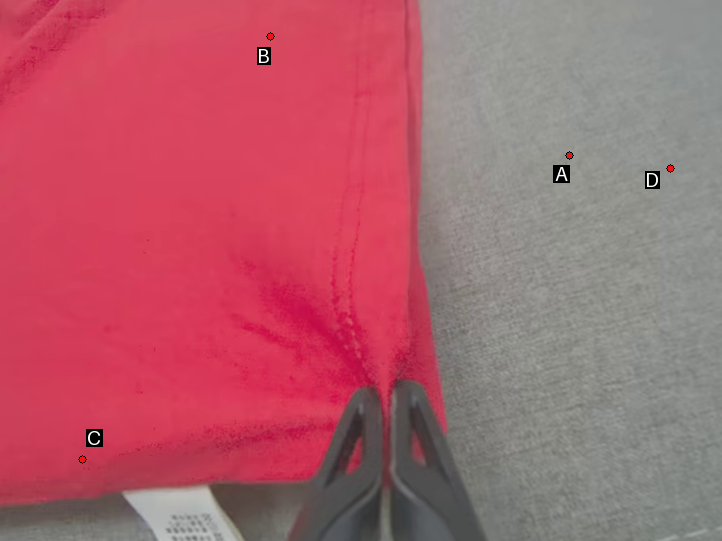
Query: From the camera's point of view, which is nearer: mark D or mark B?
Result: mark D
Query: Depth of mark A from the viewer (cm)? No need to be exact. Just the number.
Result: 15
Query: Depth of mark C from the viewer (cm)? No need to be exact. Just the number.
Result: 15
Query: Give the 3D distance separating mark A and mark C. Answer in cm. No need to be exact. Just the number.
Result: 16
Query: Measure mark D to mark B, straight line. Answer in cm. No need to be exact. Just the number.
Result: 15
